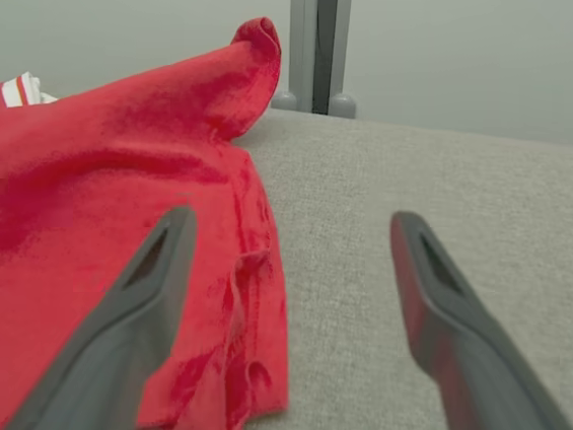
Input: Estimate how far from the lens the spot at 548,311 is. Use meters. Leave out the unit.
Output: 0.206
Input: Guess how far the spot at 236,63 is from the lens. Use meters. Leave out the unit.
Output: 0.311
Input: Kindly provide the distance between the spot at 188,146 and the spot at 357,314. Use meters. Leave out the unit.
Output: 0.135
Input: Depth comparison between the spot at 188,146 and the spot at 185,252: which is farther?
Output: spot at 188,146
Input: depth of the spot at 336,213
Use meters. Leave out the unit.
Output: 0.261
